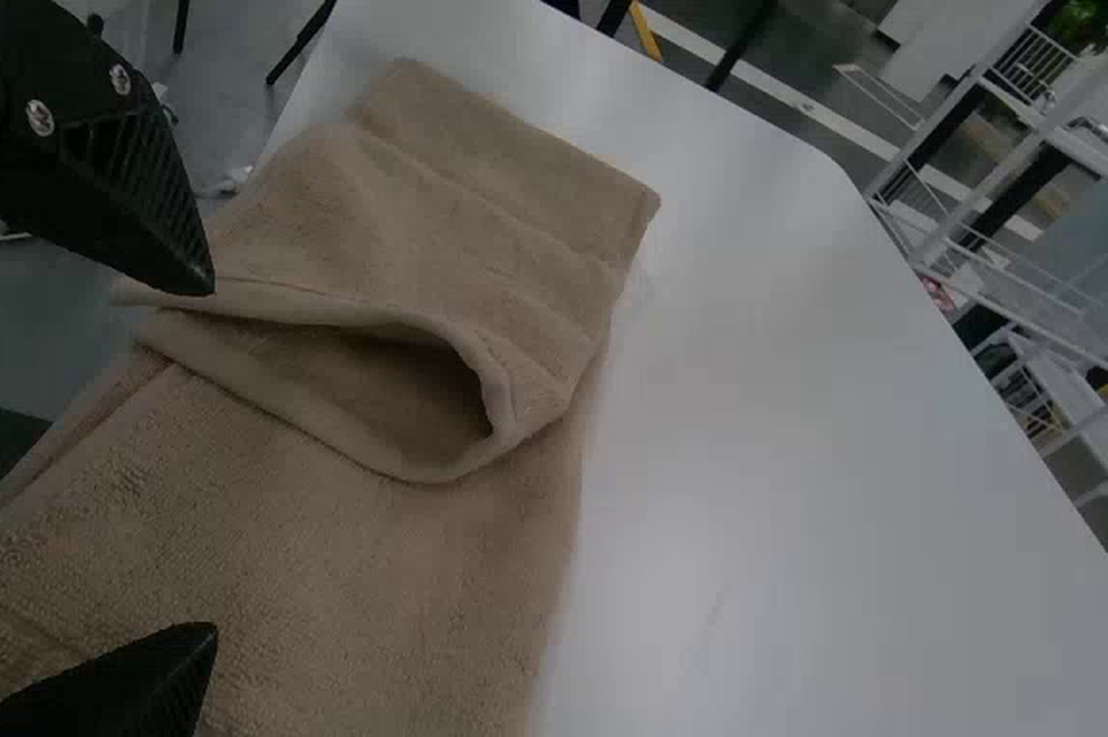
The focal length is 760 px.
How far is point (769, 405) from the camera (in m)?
0.448
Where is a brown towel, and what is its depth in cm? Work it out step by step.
Pixel: (329, 465)
Edge pixels: (47, 436), (560, 577)
Apparent size = √((560 - 47)² + (577 - 436)²) = 532 px
Actual size ≈ 17.1 cm
Distance from the camera = focal length × actual size / apparent size = 760 × 17.1 / 532 = 24.4 cm
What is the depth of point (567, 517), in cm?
29.0
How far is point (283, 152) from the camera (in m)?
0.385
